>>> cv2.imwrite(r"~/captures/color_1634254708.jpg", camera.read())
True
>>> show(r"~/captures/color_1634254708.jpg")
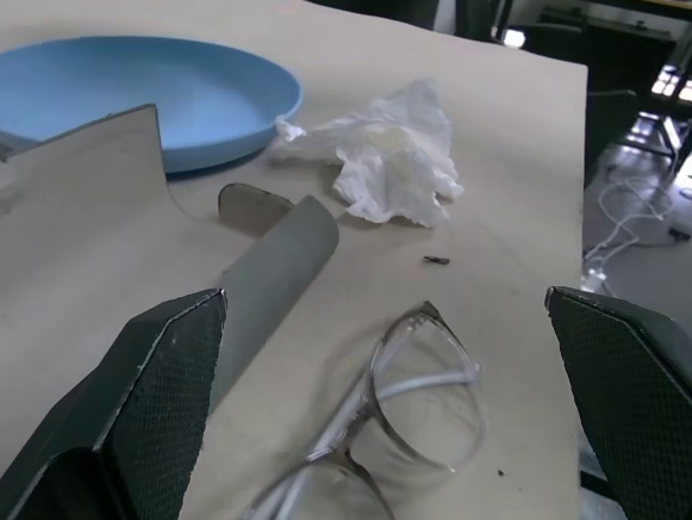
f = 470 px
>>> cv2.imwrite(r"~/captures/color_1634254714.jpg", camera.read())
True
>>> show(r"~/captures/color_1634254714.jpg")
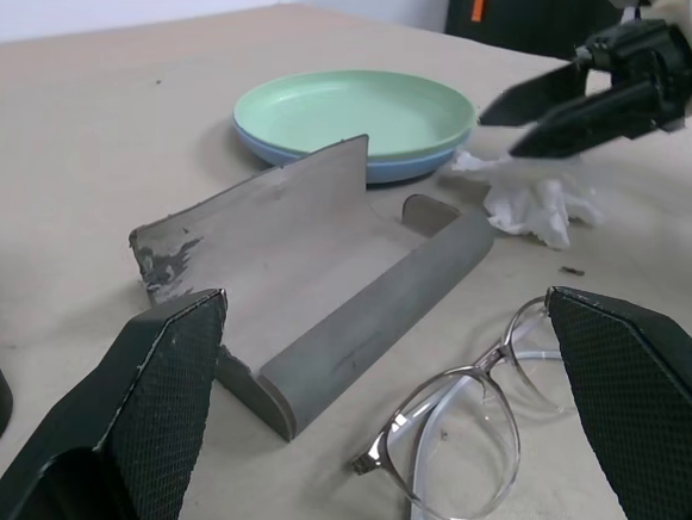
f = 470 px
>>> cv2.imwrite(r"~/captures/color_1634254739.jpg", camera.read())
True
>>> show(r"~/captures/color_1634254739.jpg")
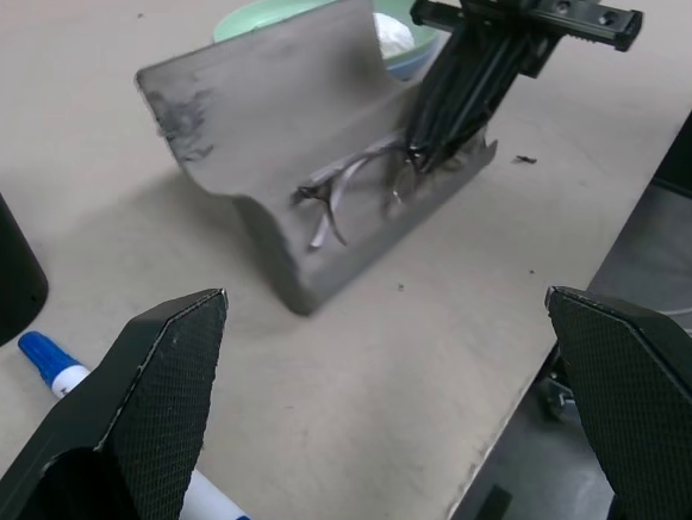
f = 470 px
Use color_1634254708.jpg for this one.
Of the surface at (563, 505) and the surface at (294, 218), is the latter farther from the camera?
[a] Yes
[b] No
a
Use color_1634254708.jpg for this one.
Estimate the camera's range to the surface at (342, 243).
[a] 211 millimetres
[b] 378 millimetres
a
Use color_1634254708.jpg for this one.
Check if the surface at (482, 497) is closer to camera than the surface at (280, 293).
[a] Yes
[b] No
a
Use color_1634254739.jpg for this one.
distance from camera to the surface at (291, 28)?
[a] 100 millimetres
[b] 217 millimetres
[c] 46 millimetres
b
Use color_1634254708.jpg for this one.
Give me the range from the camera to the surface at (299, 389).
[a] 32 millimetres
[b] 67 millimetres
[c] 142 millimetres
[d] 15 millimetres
c
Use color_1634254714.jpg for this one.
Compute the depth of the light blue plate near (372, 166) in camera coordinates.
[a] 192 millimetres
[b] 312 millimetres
b
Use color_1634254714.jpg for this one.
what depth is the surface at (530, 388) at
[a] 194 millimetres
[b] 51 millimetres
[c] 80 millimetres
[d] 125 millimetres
a
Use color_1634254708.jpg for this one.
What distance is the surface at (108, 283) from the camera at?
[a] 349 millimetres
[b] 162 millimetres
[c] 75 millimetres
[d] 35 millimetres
b
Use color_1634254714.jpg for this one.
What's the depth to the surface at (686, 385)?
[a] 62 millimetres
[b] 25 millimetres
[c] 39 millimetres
a
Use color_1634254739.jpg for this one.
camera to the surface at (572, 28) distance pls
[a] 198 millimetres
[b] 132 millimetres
a
